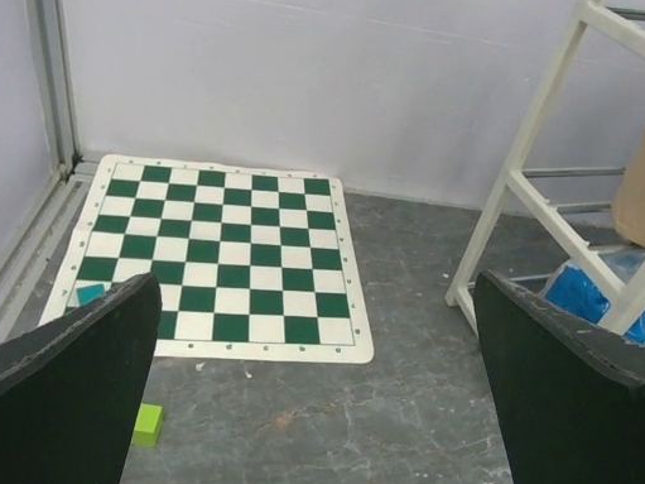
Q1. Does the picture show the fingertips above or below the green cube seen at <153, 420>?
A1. Above.

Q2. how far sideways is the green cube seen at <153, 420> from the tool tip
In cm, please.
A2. Left: 14.0 centimeters.

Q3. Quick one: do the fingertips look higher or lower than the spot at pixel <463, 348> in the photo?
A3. Higher.

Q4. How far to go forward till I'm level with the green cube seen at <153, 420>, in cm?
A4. 7.9 centimeters.

